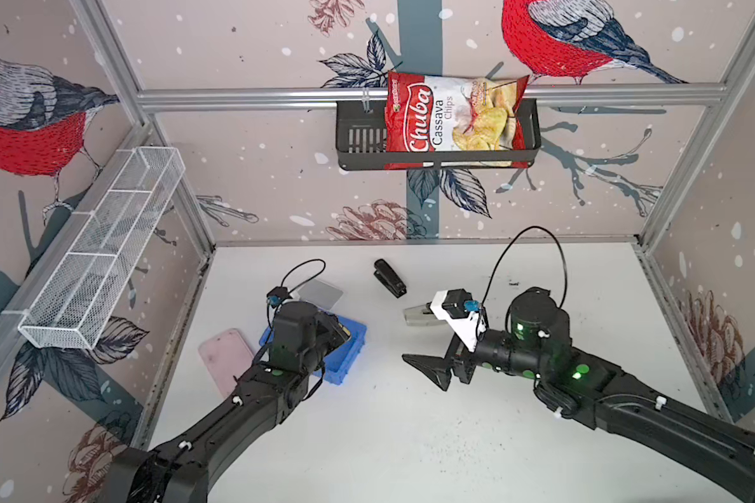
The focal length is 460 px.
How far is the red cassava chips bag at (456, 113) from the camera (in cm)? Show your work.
Opposite edges: (456, 150), (457, 76)
Real size ≈ 13.4 cm
Size in the image = √((457 - 456)² + (150 - 76)²) = 74 px
Depth = focal length · real size / size in the image = 460 · 13.4 / 74 = 83.3 cm
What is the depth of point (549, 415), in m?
0.92
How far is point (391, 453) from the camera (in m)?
0.89
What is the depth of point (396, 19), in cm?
87.0
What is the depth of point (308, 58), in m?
0.91
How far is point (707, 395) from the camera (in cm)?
97.8
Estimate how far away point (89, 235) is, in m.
0.77
